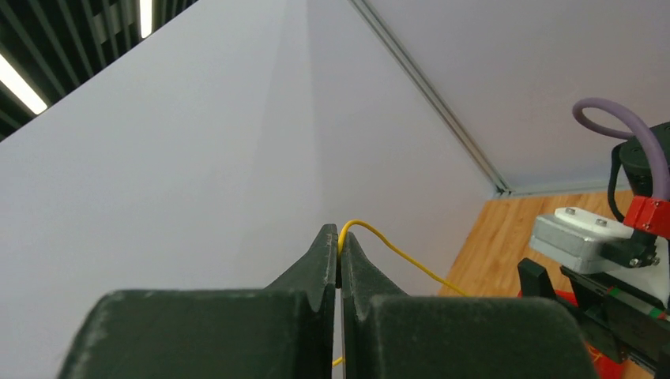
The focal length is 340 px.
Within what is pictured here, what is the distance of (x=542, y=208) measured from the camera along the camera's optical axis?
3.006ft

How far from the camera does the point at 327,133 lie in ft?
2.735

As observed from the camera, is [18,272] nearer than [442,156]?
Yes

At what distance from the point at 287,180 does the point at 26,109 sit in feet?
9.174

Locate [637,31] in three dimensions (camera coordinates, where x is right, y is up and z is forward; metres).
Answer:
(0.548, 0.300, 0.625)

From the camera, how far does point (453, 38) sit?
0.843 meters

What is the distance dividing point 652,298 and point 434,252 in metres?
0.777

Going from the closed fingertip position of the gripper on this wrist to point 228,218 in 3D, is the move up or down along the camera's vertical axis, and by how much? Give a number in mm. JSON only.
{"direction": "down", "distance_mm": 34}

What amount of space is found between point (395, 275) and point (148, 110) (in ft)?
2.240

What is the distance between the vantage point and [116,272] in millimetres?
601

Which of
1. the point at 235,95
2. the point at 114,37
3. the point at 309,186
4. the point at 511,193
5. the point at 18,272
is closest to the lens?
the point at 18,272

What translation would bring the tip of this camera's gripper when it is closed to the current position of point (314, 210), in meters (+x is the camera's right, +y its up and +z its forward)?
(-0.061, -0.022, 0.654)

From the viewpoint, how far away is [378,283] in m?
0.087

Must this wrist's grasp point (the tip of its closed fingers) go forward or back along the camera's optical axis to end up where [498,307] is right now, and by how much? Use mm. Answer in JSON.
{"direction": "back", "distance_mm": 116}

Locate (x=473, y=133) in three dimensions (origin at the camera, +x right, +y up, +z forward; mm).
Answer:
(402, 180, 1031)

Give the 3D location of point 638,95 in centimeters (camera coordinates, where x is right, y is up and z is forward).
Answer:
(61.9, 20.2, 70.1)

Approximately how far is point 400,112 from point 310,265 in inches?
35.69

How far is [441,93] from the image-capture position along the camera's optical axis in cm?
99.1

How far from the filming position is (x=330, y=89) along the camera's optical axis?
0.846 metres

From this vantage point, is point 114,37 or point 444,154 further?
point 114,37

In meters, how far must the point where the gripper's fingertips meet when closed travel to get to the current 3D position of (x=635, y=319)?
0.206

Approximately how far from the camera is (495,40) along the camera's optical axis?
789mm

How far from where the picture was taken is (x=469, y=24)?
0.794 metres

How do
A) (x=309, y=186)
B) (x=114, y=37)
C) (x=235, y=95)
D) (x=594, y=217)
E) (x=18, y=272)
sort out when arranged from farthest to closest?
(x=114, y=37) → (x=309, y=186) → (x=235, y=95) → (x=18, y=272) → (x=594, y=217)

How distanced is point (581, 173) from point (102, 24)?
10.044ft

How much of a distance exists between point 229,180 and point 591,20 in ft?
2.570

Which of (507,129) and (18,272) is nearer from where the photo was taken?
(18,272)
